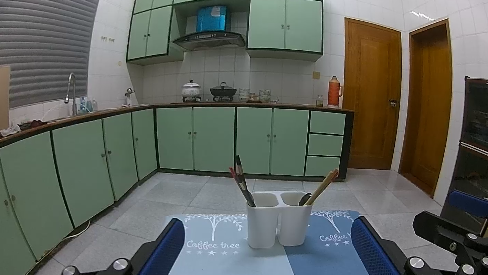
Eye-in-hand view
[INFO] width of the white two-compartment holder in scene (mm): 140
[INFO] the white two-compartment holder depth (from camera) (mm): 452
